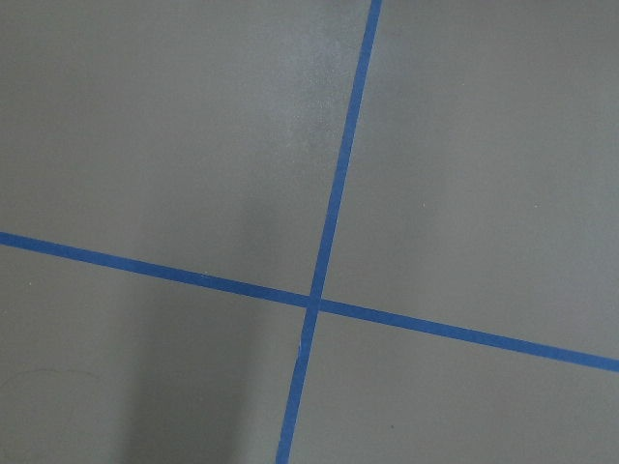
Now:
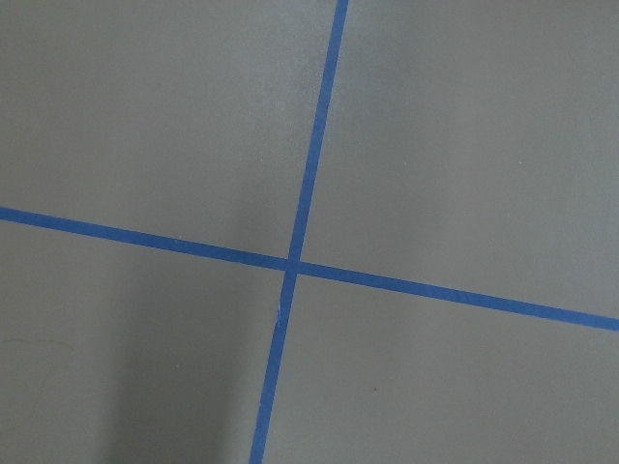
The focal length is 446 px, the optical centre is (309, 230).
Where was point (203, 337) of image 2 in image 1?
[226, 372]
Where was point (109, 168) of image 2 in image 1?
[139, 203]
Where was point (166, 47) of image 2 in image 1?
[197, 87]
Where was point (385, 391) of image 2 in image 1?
[401, 428]
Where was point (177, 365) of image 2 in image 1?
[200, 399]
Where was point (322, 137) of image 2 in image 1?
[345, 178]
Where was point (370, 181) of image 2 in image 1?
[390, 221]
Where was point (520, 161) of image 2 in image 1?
[534, 206]
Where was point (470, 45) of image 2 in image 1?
[487, 93]
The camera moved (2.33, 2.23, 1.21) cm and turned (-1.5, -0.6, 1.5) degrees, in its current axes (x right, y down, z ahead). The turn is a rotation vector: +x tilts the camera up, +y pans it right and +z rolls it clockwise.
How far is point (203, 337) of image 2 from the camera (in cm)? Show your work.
Same point in image 1: (226, 372)
Lens distortion: small
Corrected for the turn = (226, 372) rotated by (1.5, 0.6, -1.5) degrees = (235, 361)
Shift in x = 235 - 203 = 32 px
Pixels from centre = 235 - 309 = -74 px
Depth = (focal length · move right - pixels from centre · move ahead) / shift = (446 · 2.33 - (-74) · 1.21) / 32 = (1039.18 - (-89.54)) / 32 = 1128.72 / 32 = 35.3 cm
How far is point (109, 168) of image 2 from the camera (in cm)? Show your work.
Same point in image 1: (139, 203)
Lens distortion: small
Corrected for the turn = (139, 203) rotated by (1.5, 0.6, -1.5) degrees = (143, 196)
Shift in x = 143 - 109 = 34 px
Pixels from centre = 143 - 309 = -166 px
Depth = (focal length · move right - pixels from centre · move ahead) / shift = (446 · 2.33 - (-166) · 1.21) / 34 = (1039.18 - (-200.86)) / 34 = 1240.04 / 34 = 36.5 cm
